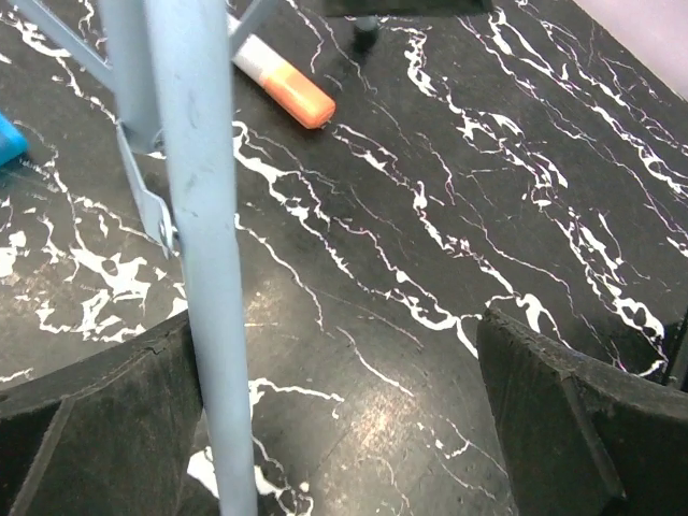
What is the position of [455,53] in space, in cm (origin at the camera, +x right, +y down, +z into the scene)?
(8.9, -16.4, 37.0)

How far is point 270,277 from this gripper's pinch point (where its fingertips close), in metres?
0.105

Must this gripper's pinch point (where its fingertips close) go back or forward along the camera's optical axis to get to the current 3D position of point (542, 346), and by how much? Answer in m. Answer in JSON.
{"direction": "back", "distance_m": 0.044}

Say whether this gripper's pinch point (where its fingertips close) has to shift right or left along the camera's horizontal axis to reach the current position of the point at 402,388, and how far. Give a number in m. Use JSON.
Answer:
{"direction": "right", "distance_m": 0.030}

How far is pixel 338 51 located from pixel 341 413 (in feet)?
0.802

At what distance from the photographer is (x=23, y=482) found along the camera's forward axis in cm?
6.3

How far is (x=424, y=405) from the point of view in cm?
24.4

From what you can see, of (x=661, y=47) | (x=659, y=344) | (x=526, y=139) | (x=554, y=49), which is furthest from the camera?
(x=661, y=47)

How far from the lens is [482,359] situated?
0.474 feet

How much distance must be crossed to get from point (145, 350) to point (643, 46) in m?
0.566

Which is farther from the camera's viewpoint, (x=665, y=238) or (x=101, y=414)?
(x=665, y=238)

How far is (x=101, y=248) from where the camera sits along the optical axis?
22.5cm

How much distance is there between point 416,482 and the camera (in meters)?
0.228

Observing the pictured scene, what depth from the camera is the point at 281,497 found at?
20.7 centimetres

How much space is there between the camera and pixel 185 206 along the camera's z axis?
8.9cm

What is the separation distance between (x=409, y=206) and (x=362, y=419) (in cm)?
13.3

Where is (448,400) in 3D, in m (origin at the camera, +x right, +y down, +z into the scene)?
(0.057, 0.077, 0.250)

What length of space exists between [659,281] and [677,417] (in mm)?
339

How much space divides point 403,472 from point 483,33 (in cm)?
35.1

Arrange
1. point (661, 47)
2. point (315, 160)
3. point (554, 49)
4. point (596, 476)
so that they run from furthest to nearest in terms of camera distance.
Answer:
point (661, 47) → point (554, 49) → point (315, 160) → point (596, 476)

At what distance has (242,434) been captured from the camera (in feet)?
0.425

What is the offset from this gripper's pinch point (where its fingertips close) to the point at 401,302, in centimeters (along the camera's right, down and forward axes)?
(3.2, 0.6, 11.6)

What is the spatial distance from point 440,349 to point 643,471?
0.650 ft

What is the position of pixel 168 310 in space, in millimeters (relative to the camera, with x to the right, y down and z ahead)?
(-84, 25, 224)

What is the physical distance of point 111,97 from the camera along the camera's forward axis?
0.854 feet

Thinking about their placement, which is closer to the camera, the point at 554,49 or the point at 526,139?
the point at 526,139

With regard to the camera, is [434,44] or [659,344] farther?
[434,44]
